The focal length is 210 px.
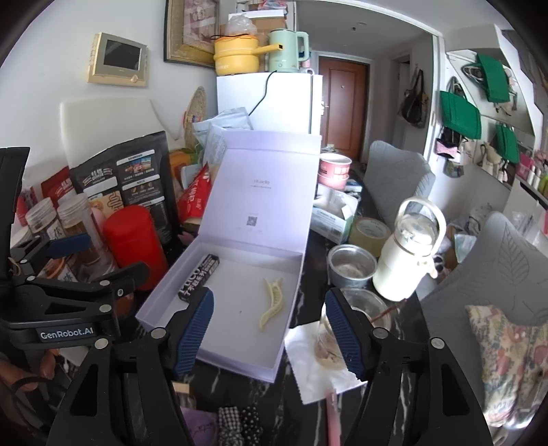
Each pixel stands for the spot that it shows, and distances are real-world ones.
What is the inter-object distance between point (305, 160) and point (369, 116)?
11.333 ft

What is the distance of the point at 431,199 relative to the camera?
63.57 inches

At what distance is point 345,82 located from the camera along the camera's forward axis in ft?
9.255

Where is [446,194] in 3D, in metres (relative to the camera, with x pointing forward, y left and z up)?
(1.507, -1.742, 0.388)

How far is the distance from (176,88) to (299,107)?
562 mm

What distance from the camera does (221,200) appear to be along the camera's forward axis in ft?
1.448

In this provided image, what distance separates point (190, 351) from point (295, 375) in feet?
0.789

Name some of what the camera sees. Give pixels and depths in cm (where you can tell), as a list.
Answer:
- checkered scrunchie (236, 425)
- steel bowl (351, 266): 42.1 cm
- white jug (408, 254): 29.0 cm

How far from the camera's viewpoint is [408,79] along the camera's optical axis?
1.612m

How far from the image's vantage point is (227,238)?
416mm

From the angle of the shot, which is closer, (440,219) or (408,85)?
(440,219)

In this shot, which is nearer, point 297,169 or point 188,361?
point 188,361

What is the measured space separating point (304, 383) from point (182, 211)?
1.388 feet

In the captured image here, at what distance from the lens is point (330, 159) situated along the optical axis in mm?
490

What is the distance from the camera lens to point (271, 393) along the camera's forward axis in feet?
0.764

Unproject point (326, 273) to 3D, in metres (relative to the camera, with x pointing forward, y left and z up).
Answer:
(0.423, -0.119, -0.083)

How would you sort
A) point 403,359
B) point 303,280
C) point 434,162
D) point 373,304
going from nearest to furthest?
point 403,359
point 373,304
point 303,280
point 434,162

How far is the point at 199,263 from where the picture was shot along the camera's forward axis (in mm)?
435
